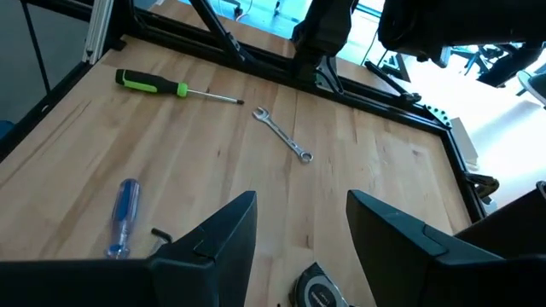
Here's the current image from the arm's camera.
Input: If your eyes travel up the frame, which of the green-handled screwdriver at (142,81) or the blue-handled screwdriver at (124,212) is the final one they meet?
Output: the green-handled screwdriver
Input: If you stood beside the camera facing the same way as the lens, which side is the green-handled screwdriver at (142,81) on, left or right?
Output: left
